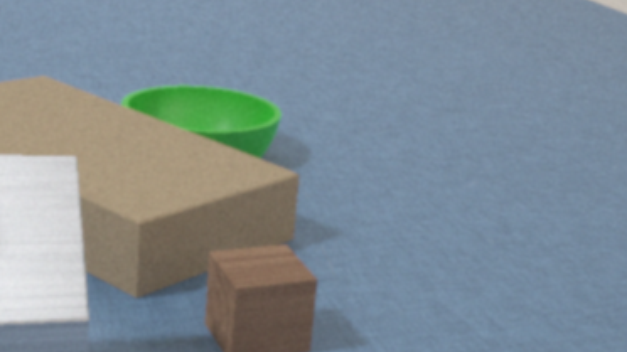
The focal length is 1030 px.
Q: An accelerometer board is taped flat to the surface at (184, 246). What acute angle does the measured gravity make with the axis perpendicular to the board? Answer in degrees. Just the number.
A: 90
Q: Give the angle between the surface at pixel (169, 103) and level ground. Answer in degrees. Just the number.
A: 74
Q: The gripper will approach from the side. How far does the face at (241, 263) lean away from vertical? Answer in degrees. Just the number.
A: 90
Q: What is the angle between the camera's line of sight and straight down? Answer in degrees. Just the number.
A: 70
